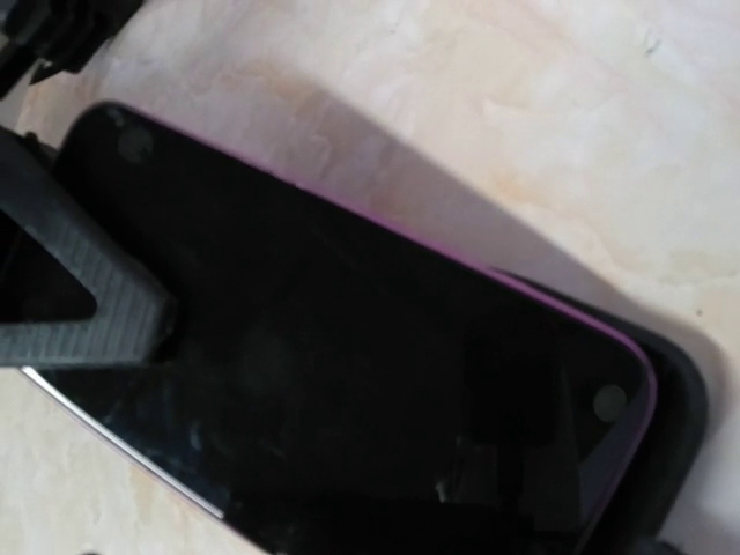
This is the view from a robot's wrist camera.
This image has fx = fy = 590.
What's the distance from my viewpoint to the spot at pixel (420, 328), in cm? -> 11.0 cm
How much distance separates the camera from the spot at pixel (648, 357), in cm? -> 10.5 cm
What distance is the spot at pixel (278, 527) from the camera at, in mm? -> 112 mm
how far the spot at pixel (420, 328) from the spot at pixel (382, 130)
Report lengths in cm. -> 7.5 cm
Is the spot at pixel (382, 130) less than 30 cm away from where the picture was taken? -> yep
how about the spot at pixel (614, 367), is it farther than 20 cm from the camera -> nope
